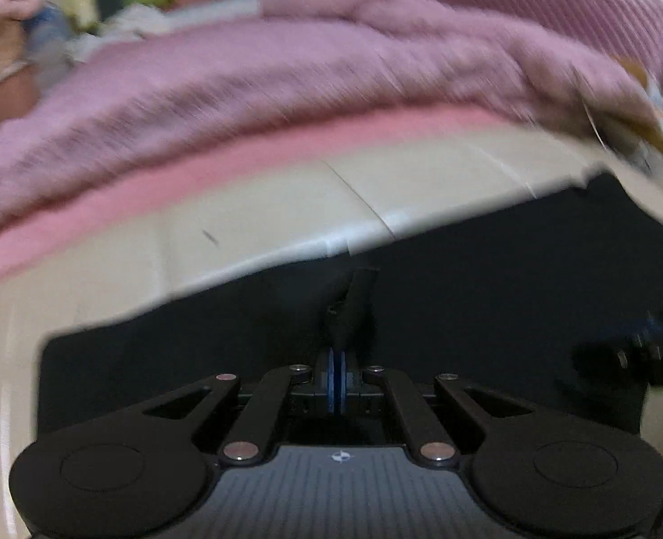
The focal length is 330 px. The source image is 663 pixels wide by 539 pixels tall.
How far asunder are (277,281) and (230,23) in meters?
1.702

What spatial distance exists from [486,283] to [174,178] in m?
0.367

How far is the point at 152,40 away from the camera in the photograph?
1234 millimetres

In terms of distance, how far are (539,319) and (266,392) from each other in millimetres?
236

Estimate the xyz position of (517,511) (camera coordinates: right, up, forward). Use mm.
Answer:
(30, -40, 38)

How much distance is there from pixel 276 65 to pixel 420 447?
48.4 cm

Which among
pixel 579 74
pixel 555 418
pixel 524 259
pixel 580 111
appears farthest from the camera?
pixel 580 111

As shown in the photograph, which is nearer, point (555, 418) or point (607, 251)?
point (555, 418)

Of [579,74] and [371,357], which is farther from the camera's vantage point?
[579,74]

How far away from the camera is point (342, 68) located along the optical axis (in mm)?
426

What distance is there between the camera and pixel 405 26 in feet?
2.479

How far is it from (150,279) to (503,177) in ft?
1.384

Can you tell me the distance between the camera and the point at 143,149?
1.181ft

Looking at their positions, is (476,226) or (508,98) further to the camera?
(508,98)

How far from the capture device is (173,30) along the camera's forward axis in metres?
1.392

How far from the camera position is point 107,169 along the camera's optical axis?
34.6 centimetres

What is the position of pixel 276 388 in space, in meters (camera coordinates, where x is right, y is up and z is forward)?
(-0.016, -0.034, 0.090)

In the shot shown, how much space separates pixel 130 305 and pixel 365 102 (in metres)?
0.409

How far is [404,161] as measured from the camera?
0.396 metres

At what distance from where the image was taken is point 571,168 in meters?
0.405

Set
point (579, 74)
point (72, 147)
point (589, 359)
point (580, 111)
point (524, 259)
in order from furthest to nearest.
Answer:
point (580, 111) → point (579, 74) → point (72, 147) → point (524, 259) → point (589, 359)

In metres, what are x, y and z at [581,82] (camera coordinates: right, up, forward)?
(0.426, 0.325, 0.383)

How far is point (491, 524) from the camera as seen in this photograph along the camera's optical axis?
0.121ft
